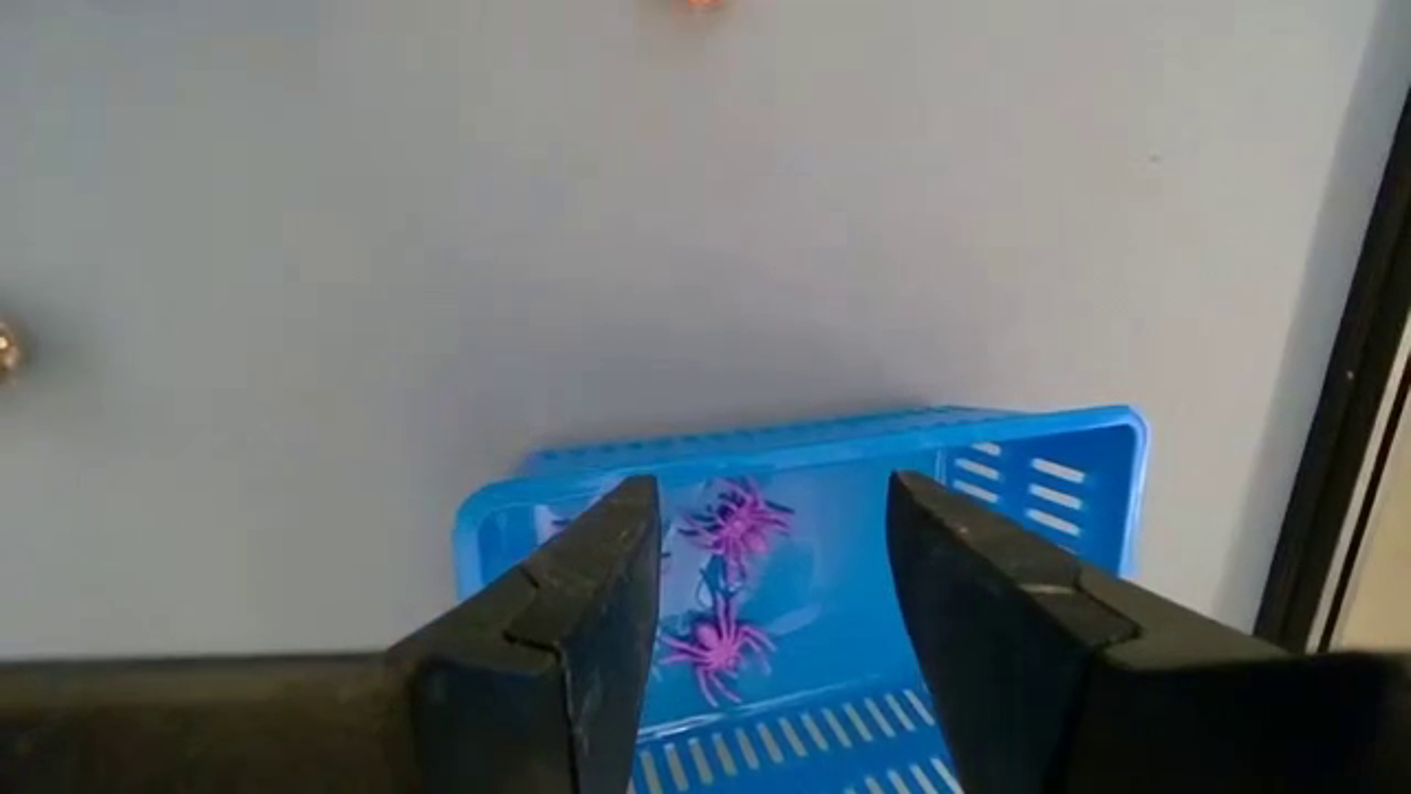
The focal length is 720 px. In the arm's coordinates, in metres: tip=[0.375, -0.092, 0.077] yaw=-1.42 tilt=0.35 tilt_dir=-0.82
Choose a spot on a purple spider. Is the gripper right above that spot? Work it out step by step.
Purple spider: at (733, 528)
Going straight down, the gripper lands at: (719, 475)
Offset right in the image ~ 0.022 m
Offset up in the image ~ -0.032 m
Image right, in the arm's axes = (cos(yaw), sin(yaw)) = (cos(-1.42), sin(-1.42)) = (0.150, -0.989)
Image up, in the arm's axes = (-sin(yaw), cos(yaw)) = (0.989, 0.150)
Move = offset right * image right + offset up * image up = 0.022 * (0.150, -0.989) + (-0.032) * (0.989, 0.150) = (-0.028, -0.027) m
Target = tip + move = (0.375, -0.092) + (-0.028, -0.027) = (0.347, -0.119) m
Length of the move = sqrt((-0.028)**2 + (-0.027)**2) = 0.039 m
Lined up (within 0.02 m)? 0.039 >= 0.02, so no
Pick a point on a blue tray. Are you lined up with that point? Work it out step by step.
Blue tray: at (785, 676)
Going straight down, the gripper lands at: (719, 475)
Offset right in the image ~ 0.040 m
Offset up in the image ~ -0.081 m
Image right, in the arm's axes = (cos(yaw), sin(yaw)) = (cos(-1.42), sin(-1.42)) = (0.150, -0.989)
Image up, in the arm's axes = (-sin(yaw), cos(yaw)) = (0.989, 0.150)
Move = offset right * image right + offset up * image up = 0.040 * (0.150, -0.989) + (-0.081) * (0.989, 0.150) = (-0.074, -0.052) m
Target = tip + move = (0.375, -0.092) + (-0.074, -0.052) = (0.301, -0.144) m
Length of the move = sqrt((-0.074)**2 + (-0.052)**2) = 0.090 m
Lined up (within 0.02 m)? 0.090 >= 0.02, so no
